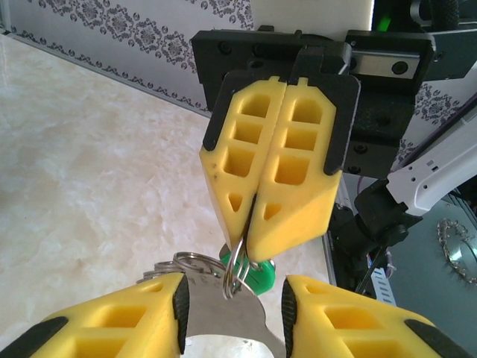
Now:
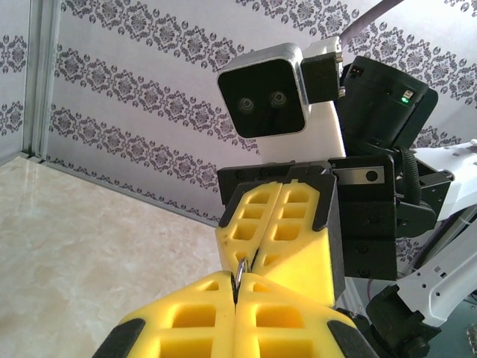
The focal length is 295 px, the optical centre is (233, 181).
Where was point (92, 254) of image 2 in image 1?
[78, 138]
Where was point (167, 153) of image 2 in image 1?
[154, 29]
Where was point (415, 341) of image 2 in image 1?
[396, 228]
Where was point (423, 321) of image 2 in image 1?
[406, 211]
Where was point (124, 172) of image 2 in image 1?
[107, 52]
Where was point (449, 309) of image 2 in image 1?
[433, 200]
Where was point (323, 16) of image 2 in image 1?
out of view
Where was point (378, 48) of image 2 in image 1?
out of view
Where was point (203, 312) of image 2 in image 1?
on the gripper
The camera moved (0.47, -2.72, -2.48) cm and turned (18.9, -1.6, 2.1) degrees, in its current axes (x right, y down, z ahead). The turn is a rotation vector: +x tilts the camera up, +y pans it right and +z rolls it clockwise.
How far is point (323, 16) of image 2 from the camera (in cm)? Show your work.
Same point in image 1: out of view, so can't triangulate
Depth: about 55.3 cm
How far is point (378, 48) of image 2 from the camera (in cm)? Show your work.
Same point in image 1: out of view, so can't triangulate
Depth: about 56.9 cm
